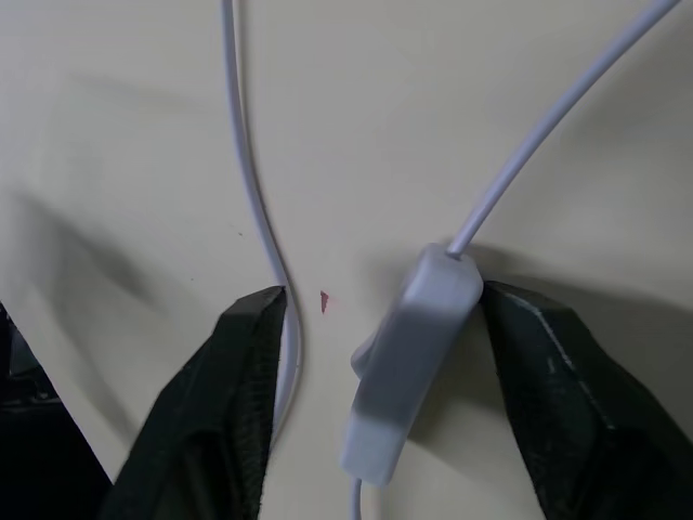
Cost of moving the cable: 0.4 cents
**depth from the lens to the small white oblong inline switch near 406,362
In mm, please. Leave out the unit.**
92

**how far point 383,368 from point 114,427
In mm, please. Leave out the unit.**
215

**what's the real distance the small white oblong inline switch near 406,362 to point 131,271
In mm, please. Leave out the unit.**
178

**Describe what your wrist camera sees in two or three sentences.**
A pale, smooth surface fills most of the view, with thin white cables running across it and a small white oblong piece attached to one of them. My two dark gripper fingers reach in from the bottom of the view, one on each side of that piece. Soft shadows fall across the surface, and a dark area shows in the lower left corner.

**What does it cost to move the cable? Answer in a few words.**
0.4 cents

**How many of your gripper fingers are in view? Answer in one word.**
Two

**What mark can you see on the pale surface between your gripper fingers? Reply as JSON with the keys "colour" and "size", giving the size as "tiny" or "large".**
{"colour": "red", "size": "tiny"}

